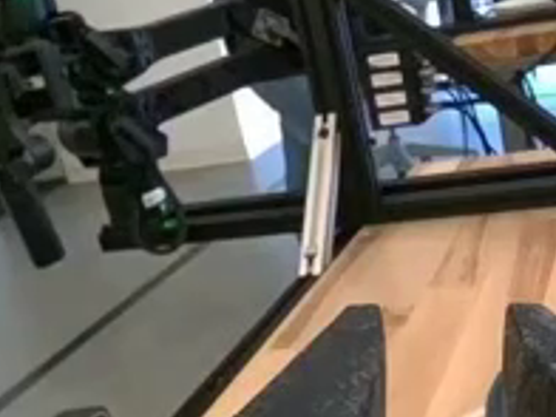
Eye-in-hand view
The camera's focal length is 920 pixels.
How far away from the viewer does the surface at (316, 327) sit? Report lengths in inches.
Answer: 25.1
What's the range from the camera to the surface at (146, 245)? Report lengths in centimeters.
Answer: 94.5
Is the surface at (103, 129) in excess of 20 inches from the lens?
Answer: Yes.
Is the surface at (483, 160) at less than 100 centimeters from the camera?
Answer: Yes.
